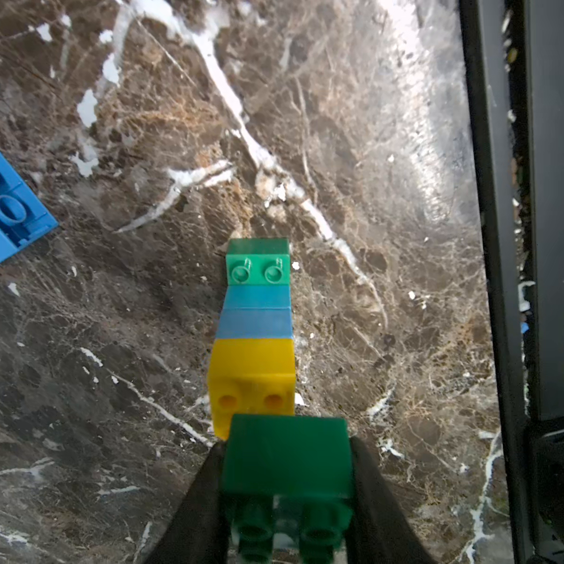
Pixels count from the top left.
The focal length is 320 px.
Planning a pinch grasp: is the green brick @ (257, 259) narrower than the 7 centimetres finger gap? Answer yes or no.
Yes

